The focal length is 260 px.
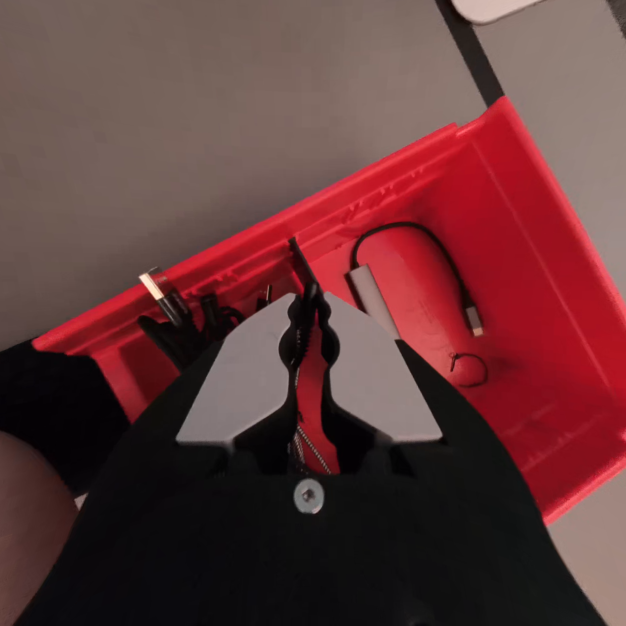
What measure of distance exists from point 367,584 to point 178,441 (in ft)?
0.16

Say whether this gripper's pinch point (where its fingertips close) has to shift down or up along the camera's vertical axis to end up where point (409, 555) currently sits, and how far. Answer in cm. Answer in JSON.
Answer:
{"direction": "down", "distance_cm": 4.7}

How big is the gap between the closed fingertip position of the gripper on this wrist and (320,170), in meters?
0.16

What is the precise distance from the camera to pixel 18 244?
0.719 feet

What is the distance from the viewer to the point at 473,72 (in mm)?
262

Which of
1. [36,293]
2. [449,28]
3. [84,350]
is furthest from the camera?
[449,28]

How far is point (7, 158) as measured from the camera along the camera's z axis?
0.22m

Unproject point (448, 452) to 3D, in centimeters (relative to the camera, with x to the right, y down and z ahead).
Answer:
(3.1, 3.2, 6.1)

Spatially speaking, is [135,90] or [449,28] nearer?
[135,90]

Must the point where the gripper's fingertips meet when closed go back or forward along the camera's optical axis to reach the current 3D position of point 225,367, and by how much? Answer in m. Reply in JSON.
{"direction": "back", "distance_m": 0.061}

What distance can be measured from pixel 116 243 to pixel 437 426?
0.891ft

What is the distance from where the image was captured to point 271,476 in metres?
0.05

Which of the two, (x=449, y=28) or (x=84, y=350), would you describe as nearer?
(x=84, y=350)

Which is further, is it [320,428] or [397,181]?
[320,428]

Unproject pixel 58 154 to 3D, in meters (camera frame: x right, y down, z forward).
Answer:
(-0.217, -0.135, 0.224)

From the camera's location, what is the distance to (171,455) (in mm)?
61

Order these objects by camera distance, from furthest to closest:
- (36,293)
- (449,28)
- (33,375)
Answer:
(449,28) → (36,293) → (33,375)

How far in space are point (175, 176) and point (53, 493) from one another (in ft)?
0.85

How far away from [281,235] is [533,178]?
0.498 ft

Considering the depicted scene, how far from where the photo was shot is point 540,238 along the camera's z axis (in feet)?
0.55

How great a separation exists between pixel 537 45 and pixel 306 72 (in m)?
0.24

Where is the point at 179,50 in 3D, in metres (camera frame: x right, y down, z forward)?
(-0.121, -0.237, 0.237)

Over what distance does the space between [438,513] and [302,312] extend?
10.3 centimetres

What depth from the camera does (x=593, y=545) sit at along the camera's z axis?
0.833ft

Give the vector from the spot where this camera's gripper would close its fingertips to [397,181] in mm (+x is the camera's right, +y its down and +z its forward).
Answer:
(54, -75, 20)

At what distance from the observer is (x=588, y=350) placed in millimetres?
174

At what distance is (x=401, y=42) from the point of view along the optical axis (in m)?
0.26
